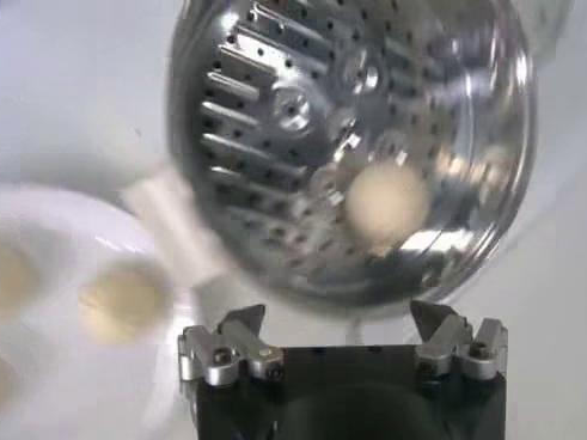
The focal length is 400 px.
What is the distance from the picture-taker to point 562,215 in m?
0.621

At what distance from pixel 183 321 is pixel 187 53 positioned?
291mm

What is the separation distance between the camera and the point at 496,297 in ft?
1.818

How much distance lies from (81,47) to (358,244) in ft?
1.136

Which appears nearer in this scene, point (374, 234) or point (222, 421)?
point (222, 421)

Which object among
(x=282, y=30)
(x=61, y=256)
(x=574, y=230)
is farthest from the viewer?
(x=574, y=230)

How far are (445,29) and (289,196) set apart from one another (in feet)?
0.695

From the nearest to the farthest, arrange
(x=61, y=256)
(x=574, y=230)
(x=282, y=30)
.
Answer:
(x=282, y=30) < (x=61, y=256) < (x=574, y=230)

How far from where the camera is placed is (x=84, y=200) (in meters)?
0.414

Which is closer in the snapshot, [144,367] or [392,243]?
[392,243]

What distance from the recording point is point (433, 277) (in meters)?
0.323

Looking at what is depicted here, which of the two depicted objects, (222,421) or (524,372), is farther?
(524,372)

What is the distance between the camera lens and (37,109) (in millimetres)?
420

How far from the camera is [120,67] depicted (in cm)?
43.5

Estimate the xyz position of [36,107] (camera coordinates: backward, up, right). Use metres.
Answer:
(-0.420, 0.113, -0.257)

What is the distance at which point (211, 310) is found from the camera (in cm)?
48.5

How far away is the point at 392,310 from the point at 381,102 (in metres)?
0.187

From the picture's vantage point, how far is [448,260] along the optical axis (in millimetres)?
332

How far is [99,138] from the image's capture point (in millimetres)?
437

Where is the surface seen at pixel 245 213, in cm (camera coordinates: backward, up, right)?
(-33.5, 0.5, -3.9)

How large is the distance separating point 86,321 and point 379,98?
386 mm

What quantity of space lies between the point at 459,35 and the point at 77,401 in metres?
0.545

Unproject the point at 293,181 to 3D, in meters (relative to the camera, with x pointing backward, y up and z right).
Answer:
(-0.344, 0.033, 0.001)
